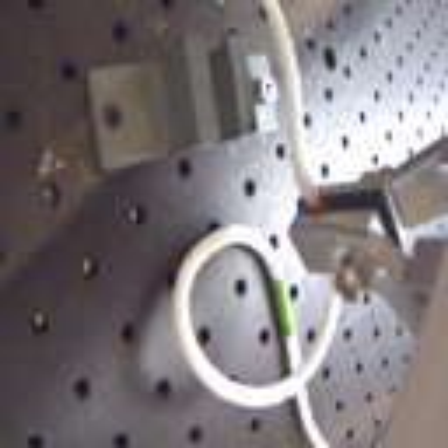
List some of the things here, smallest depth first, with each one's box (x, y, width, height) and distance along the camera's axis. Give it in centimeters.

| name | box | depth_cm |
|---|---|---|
| gray metal bracket | [88, 35, 192, 137] | 12.0 |
| white cable | [175, 224, 165, 186] | 15.1 |
| white cable | [284, 336, 45, 112] | 17.9 |

